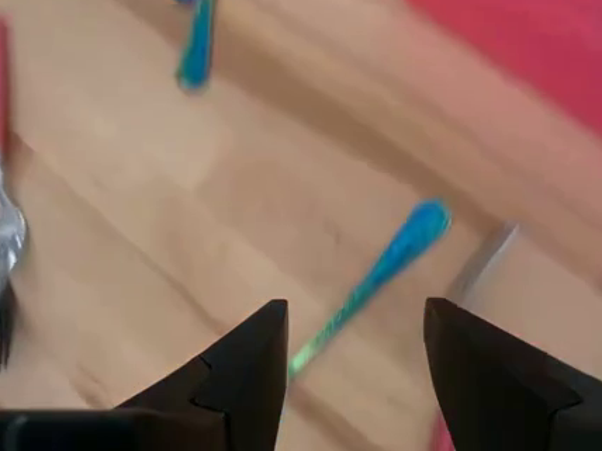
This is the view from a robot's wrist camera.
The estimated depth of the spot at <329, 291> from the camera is 24.4 cm.
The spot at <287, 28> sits 26.7 cm from the camera.
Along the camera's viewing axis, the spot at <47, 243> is 29.0 cm out.
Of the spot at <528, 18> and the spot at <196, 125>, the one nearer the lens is the spot at <528, 18>.
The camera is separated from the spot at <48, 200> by 29.3 cm.
